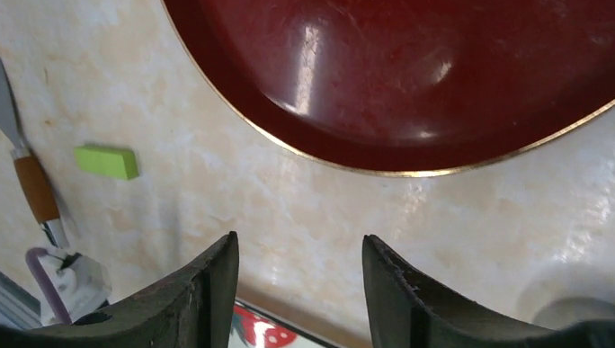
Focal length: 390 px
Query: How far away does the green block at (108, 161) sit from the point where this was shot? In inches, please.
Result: 14.2 inches
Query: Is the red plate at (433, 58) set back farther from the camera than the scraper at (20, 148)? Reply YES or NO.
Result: NO
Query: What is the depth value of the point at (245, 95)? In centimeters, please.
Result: 25.9 centimeters
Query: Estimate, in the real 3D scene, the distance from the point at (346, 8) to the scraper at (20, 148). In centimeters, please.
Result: 42.1 centimeters
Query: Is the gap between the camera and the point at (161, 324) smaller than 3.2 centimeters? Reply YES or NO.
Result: NO
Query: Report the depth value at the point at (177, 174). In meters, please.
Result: 0.339 meters
